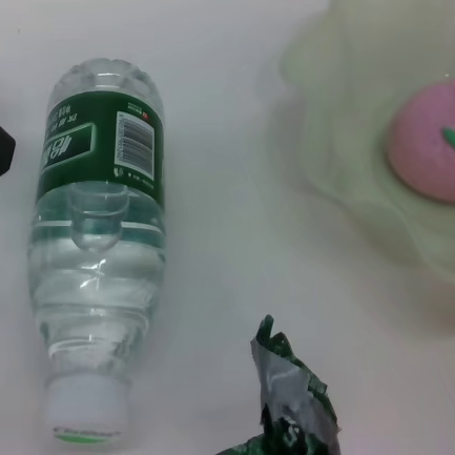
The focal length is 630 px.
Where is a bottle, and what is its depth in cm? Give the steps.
Position in the image: (98, 287)
Opposite edges: (28, 251), (164, 251)
Size in pixels = 164 - 28 = 136 px
True size ≈ 5.7 cm
Distance from the camera = focal length · true size / size in pixels = 630 · 5.7 / 136 = 26.4 cm
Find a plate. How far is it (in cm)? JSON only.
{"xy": [366, 140], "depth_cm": 36.2}
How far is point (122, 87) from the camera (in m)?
0.300
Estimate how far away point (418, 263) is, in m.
0.325
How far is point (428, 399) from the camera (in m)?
0.285
